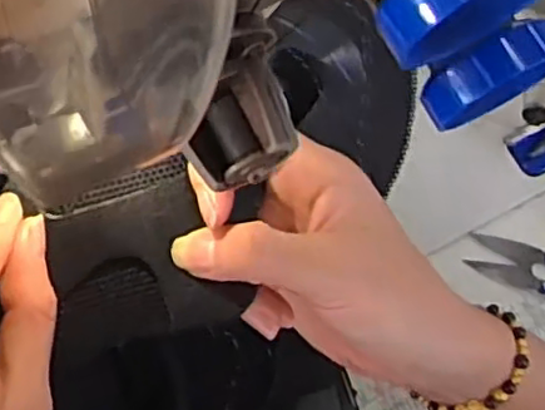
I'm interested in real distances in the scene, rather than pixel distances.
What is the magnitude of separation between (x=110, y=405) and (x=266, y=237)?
0.125 m

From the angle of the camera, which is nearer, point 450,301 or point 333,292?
point 333,292

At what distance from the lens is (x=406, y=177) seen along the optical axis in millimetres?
485

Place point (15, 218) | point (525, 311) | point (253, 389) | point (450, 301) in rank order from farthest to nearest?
point (525, 311), point (253, 389), point (450, 301), point (15, 218)

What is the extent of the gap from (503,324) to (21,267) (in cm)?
18.6

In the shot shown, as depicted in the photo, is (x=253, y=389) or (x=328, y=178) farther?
(x=253, y=389)

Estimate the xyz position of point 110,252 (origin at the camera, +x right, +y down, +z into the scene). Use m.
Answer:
(-0.055, 0.016, 0.264)

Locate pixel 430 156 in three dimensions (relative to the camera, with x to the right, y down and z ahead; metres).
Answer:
(0.095, -0.031, 0.488)

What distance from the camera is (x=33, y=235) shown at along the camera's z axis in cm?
24.7

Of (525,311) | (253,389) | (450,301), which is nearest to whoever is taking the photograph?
(450,301)

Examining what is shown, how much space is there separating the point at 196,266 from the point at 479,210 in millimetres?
275

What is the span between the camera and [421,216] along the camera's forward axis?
0.485m

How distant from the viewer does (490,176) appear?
0.501 metres

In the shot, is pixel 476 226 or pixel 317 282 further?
pixel 476 226

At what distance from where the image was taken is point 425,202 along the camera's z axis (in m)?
0.484

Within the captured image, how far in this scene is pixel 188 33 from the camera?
11.6cm

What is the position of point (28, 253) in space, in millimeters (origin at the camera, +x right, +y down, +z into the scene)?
(-77, 15, 245)

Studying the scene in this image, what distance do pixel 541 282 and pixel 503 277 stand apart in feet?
0.071

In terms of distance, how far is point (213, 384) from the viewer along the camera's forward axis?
0.352 meters

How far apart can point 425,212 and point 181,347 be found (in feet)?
0.670

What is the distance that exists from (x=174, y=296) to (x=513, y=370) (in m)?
0.137

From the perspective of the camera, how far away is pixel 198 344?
13.40 inches

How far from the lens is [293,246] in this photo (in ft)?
0.844
